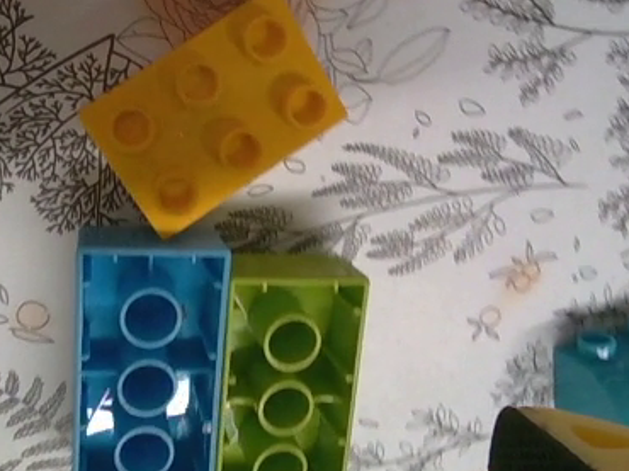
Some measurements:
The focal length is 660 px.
Always grabbing the rightmost remaining item in view, which of the green lego at pixel (288, 393) or the blue lego at pixel (148, 376) gets picked second? -> the blue lego
Slicing the image top to bottom at a point between the blue lego at pixel (148, 376) and the green lego at pixel (288, 393), would the blue lego at pixel (148, 376) be in the left or right half? -> left
Printing this photo line by line beginning at the top, would the green lego at pixel (288, 393) start printing earlier than the yellow lego at pixel (216, 113)? -> no
If the items were listed from top to bottom as they appear in the image, would the yellow lego at pixel (216, 113) come before the green lego at pixel (288, 393)? -> yes
